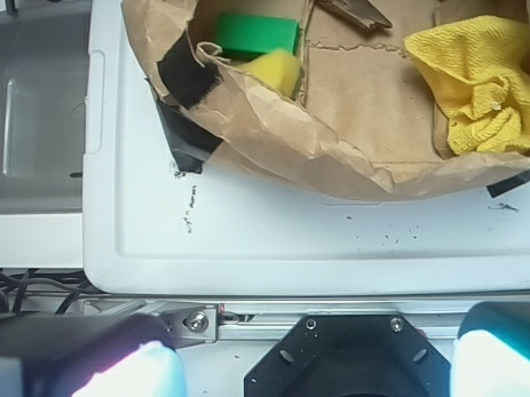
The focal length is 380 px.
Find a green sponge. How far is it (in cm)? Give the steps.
Position in the image: (246, 36)
Opposite edges: (215, 33), (297, 42)
Apparent size = √((297 - 215)² + (42 - 33)²) = 82 px
True size ≈ 6.3 cm
Depth = focal length · true size / apparent size = 380 · 6.3 / 82 = 29.2 cm
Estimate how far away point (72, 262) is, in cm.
29.9
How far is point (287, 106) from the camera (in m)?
0.16
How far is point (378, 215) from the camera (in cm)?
28.3
